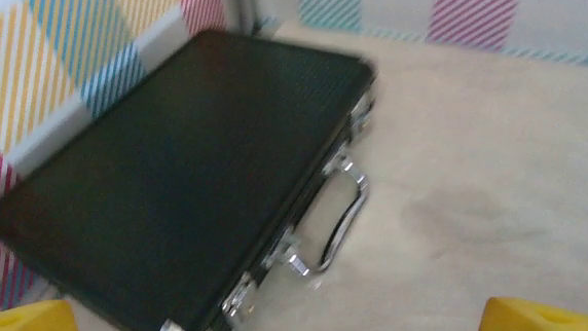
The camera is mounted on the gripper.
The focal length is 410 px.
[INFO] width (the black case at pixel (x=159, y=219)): 292 millimeters
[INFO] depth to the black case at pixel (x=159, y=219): 273 millimeters
